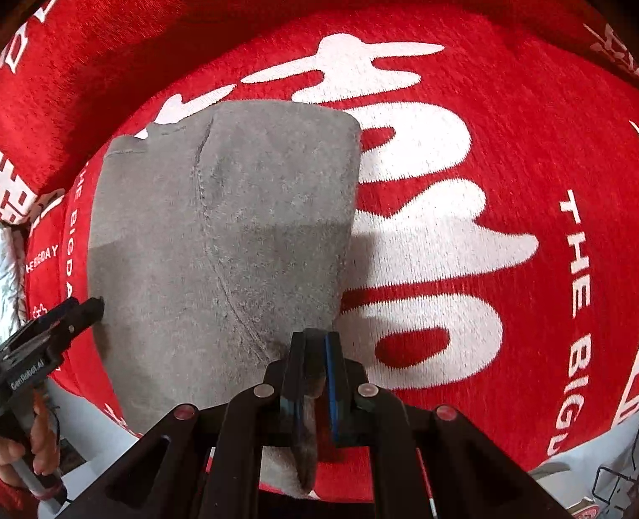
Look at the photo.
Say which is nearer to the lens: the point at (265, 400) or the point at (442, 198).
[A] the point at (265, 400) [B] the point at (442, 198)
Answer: [A]
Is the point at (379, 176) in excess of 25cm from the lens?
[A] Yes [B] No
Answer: [B]
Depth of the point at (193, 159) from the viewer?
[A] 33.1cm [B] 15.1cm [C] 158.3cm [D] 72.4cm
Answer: [B]
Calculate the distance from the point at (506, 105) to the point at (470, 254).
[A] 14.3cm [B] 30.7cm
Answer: [A]
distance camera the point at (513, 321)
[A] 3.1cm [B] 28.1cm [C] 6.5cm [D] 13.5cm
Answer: [D]
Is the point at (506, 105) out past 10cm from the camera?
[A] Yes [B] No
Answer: [A]
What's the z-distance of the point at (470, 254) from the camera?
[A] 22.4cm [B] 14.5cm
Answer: [B]
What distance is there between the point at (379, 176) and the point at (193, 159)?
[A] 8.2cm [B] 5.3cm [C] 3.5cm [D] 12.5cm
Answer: [D]
